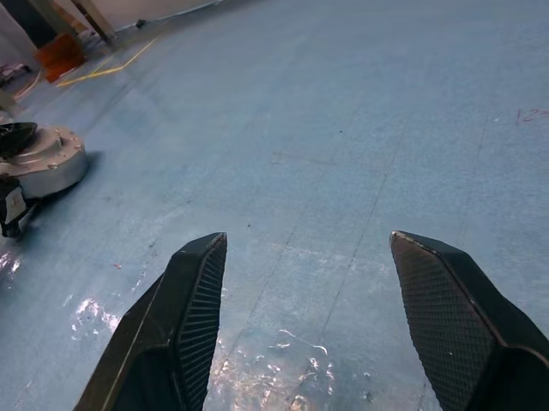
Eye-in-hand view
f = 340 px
* **sensor-to-spot at pixel x=531, y=13 distance:** 0.248 metres
* **camera distance difference the spot at pixel x=238, y=168 vs the spot at pixel x=479, y=341:** 0.203 metres
* **further back: the spot at pixel x=481, y=351 or the spot at pixel x=65, y=393:** the spot at pixel x=65, y=393
* **true distance the spot at pixel x=65, y=393 to the spot at pixel x=479, y=341:** 0.229 metres
* **the spot at pixel x=498, y=166 z distance from camera:** 0.169 metres
* **the spot at pixel x=102, y=276 range from camera:** 0.253 metres
